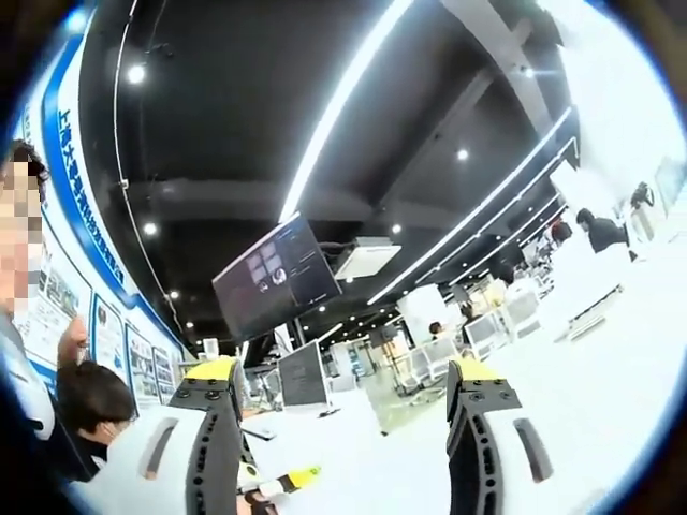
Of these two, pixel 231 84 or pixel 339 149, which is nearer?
pixel 231 84

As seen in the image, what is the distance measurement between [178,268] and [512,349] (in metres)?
3.706

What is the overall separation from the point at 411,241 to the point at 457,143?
2.048 meters

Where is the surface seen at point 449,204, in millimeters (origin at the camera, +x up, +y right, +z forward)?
(954, 1786, 3475)

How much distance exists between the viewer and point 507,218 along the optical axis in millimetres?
4478

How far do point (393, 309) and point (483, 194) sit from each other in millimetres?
3185

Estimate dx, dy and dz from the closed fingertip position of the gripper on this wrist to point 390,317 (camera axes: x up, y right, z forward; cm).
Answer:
(-126.1, 105.7, 494.4)

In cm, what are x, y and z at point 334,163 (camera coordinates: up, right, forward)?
(107.3, -10.8, 234.7)

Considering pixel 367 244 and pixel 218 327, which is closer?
pixel 367 244

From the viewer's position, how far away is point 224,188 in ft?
6.875

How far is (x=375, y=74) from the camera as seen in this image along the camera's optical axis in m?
1.574

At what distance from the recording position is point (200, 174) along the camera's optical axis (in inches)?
72.36

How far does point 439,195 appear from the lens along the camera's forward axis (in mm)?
3238

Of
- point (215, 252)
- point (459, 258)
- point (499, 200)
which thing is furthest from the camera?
point (459, 258)

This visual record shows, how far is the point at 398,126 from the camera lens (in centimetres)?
213.9

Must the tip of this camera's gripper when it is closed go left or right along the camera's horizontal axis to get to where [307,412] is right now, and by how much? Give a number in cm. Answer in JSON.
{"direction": "left", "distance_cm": 14.1}

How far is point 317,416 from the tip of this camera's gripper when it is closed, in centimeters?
66.9

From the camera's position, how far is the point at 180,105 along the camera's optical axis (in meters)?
1.199

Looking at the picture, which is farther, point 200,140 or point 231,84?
point 200,140

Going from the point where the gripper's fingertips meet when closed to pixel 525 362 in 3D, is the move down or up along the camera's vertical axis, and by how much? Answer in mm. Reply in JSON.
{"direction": "down", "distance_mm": 283}

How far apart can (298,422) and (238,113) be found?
2201 mm

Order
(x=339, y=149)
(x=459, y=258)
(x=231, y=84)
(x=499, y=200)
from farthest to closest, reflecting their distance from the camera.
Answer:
(x=459, y=258)
(x=499, y=200)
(x=339, y=149)
(x=231, y=84)

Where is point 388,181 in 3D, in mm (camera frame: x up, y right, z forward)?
(1025, 572, 2790)

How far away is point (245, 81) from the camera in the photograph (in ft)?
4.278

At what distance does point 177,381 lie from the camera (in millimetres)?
2952

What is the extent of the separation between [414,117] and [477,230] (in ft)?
11.400

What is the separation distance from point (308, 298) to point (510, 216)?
5.726m
